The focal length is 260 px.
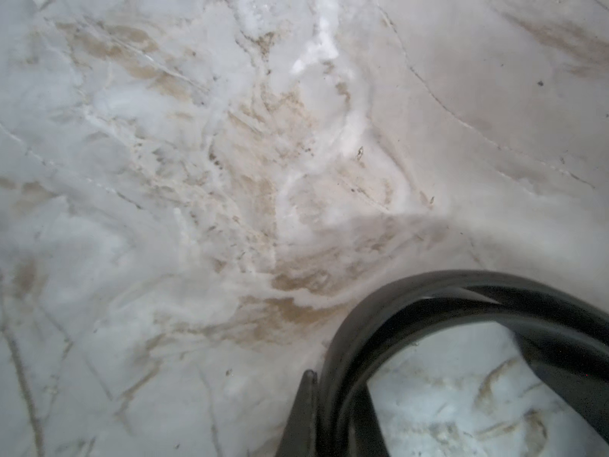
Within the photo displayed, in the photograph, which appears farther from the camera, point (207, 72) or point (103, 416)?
point (207, 72)

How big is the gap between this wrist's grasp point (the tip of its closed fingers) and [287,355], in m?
0.016

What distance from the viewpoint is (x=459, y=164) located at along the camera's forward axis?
0.114 meters

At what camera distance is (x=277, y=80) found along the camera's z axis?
0.409 ft

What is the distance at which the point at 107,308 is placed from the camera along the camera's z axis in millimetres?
104

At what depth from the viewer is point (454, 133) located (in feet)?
0.386

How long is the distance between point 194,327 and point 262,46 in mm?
124

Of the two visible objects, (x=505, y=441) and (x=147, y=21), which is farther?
(x=147, y=21)

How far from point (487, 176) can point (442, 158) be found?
2.2 cm

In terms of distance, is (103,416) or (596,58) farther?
(596,58)

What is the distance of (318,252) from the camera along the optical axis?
0.351 feet

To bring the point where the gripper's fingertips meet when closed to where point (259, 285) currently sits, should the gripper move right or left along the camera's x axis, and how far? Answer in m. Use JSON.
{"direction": "left", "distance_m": 0.024}

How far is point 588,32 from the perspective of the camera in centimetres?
12.9

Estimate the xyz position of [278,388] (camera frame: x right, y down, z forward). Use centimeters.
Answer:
(-1.0, 5.7, 9.6)

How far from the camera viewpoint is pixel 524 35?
0.129 m

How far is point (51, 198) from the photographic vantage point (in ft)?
0.373

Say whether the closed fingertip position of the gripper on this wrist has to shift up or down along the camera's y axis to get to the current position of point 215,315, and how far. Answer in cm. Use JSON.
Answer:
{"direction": "up", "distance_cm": 2.2}

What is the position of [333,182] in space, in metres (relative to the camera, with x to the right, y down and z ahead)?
(0.013, -0.018, 0.113)

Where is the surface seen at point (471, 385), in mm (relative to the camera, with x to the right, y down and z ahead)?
(66, 58, 94)

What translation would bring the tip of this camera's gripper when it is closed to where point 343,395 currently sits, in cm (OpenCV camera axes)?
(0.6, -0.6, -1.7)

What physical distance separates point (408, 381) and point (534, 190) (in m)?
0.098

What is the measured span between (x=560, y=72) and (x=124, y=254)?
0.219m

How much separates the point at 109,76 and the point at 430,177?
15.3 centimetres

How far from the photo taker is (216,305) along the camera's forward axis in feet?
0.338

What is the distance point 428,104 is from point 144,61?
0.135 m
